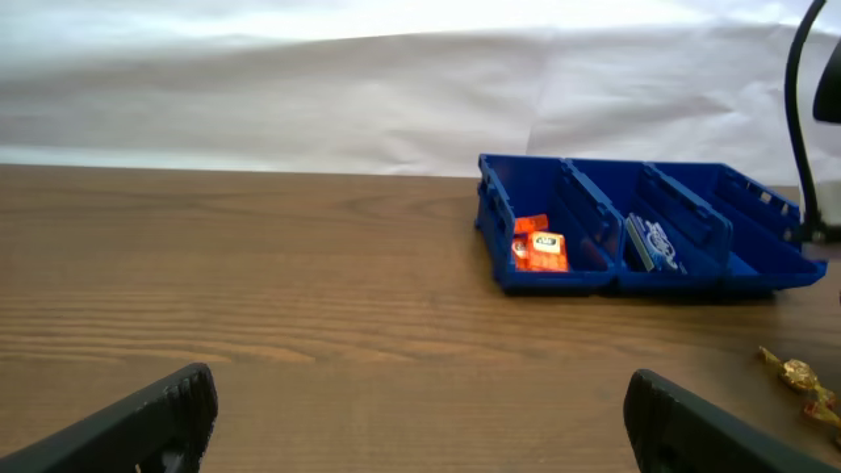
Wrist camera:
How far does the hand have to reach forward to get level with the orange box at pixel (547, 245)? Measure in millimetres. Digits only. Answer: 303
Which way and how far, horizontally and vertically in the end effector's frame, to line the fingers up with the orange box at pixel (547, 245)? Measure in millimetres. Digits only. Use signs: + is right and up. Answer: (+112, -117)
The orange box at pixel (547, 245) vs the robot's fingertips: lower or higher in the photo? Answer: higher
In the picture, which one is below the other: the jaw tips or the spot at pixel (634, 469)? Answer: the spot at pixel (634, 469)
